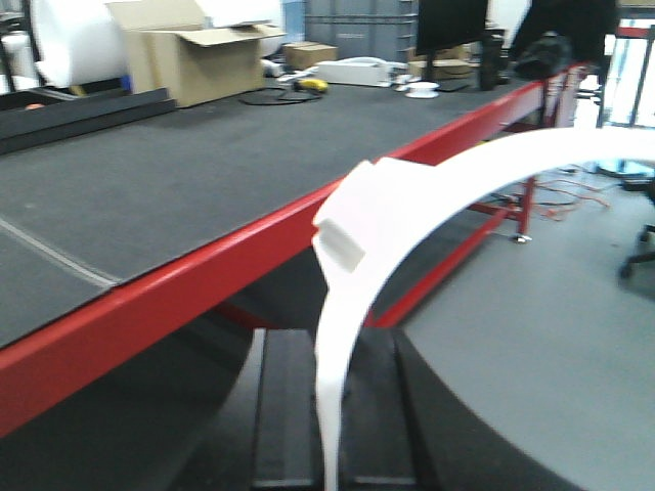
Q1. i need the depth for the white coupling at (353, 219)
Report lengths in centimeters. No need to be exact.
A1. 12

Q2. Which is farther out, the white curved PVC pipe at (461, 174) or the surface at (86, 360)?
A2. surface at (86, 360)

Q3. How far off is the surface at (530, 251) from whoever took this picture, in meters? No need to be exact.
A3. 2.21

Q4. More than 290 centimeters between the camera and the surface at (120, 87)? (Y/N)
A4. N

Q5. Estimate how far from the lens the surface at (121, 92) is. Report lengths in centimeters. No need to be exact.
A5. 186

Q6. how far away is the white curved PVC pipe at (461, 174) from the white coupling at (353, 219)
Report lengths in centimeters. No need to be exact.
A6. 3

